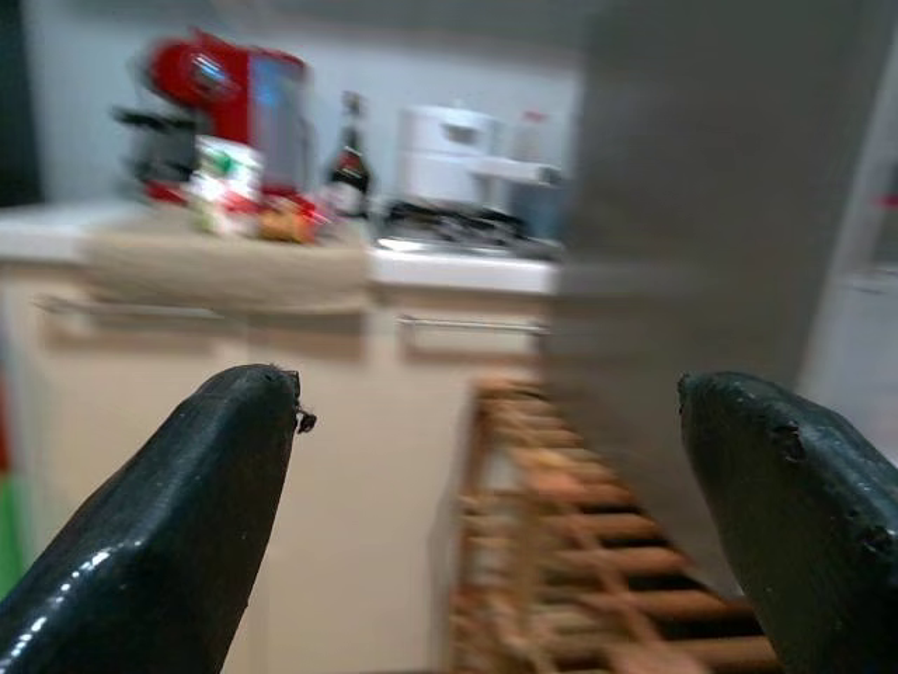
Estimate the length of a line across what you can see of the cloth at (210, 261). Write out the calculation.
Real size ≈ 30.2 cm
Opposite edges: (84, 251), (368, 275)
Size in the image = √((368 - 84)² + (275 - 251)²) = 285 px
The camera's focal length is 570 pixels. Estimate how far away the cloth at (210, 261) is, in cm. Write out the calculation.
Distance = focal length × real size / size in the image = 570 × 30.2 / 285 = 60.4 cm
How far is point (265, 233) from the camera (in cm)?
63.9
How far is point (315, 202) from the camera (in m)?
0.694
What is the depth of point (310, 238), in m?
0.671
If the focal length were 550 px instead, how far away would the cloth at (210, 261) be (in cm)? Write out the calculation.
Distance = focal length × real size / size in the image = 550 × 30.2 / 285 = 58.3 cm
